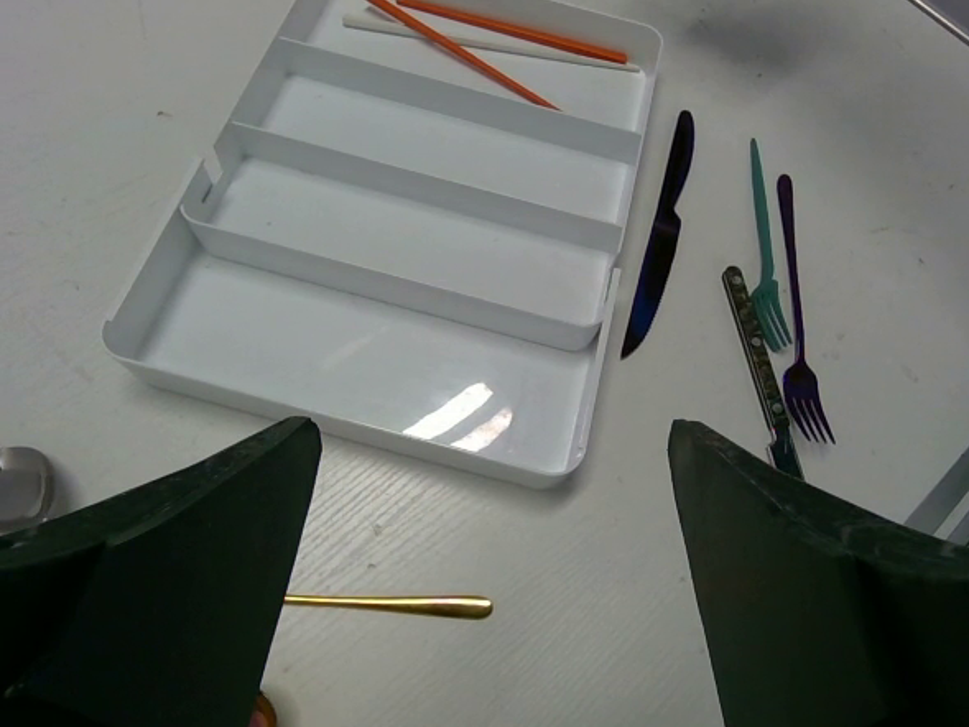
Prompt: The gold spoon handle near (x=389, y=606) — how far ahead of the fingertips along the approach axis? Use a full sentence.
Response: The fingertips would draw level with the gold spoon handle near (x=389, y=606) after a forward move of 3.5 cm.

Prompt: How far ahead of the fingertips is the purple fork near (x=802, y=384), measured along the gripper's pointing direction? Use a full sentence.
Response: Along the gripper's pointing direction, the purple fork near (x=802, y=384) lies ahead of the fingertips by 17.6 cm.

Prompt: Is the separation between the teal fork near (x=765, y=265) and the tool tip below 50 cm?
Response: yes

Prompt: With respect to the gripper, is the gold spoon handle near (x=389, y=606) located on the left or on the right? Use a full sentence.
Response: Aligning the TCP with the gold spoon handle near (x=389, y=606) requires a shift to the left.

